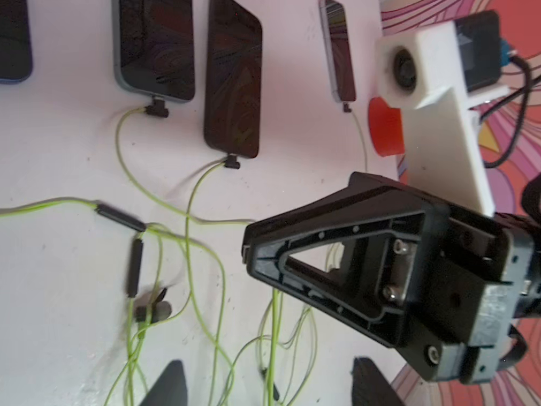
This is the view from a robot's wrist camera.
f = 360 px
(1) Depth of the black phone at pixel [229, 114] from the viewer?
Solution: 34.6 cm from the camera.
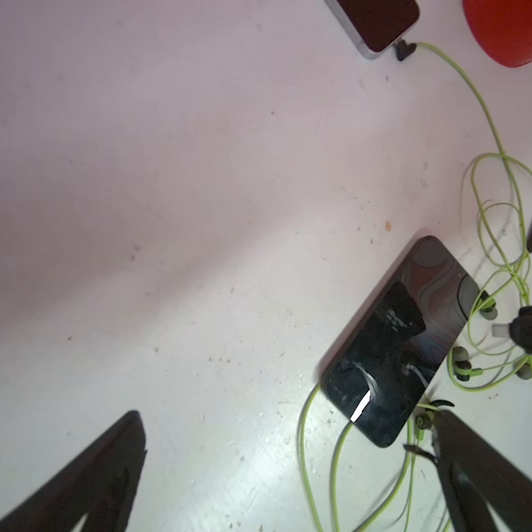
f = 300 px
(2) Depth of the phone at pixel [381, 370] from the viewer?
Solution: 22.1 cm from the camera.
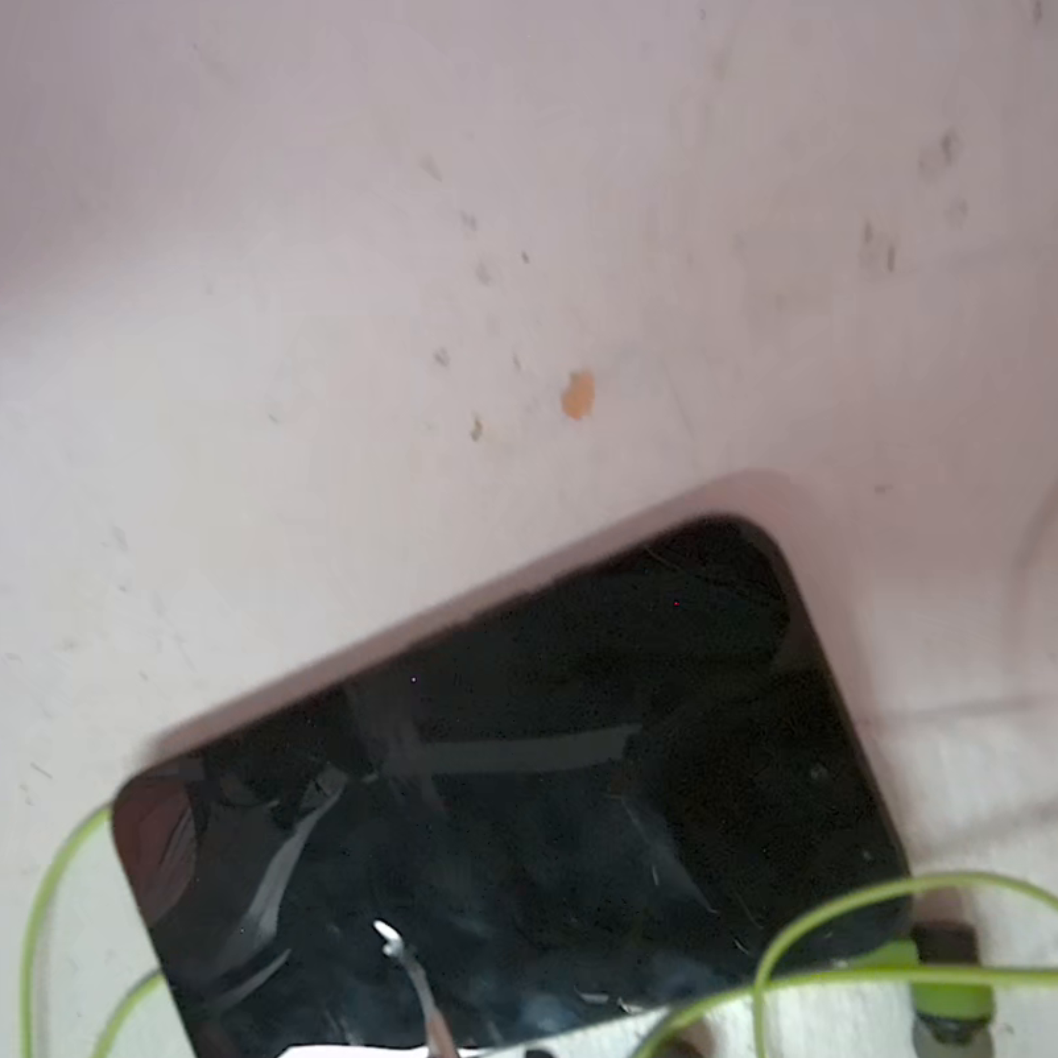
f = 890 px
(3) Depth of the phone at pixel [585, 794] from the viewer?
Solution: 16.2 cm from the camera.
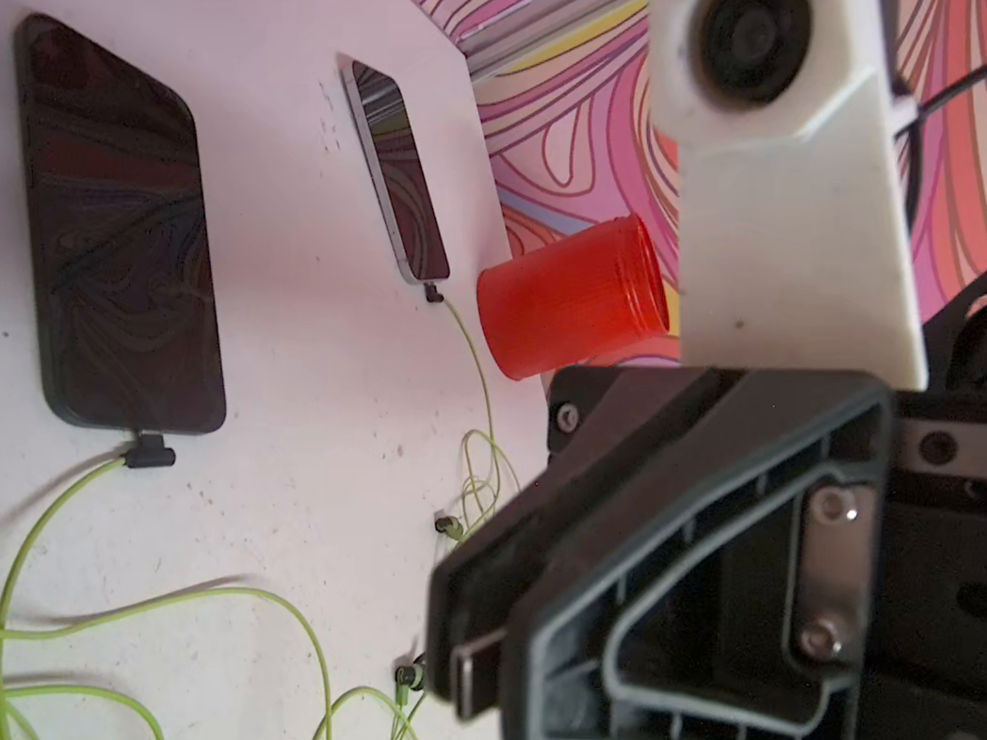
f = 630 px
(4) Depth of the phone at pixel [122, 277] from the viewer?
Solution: 24.7 cm from the camera.
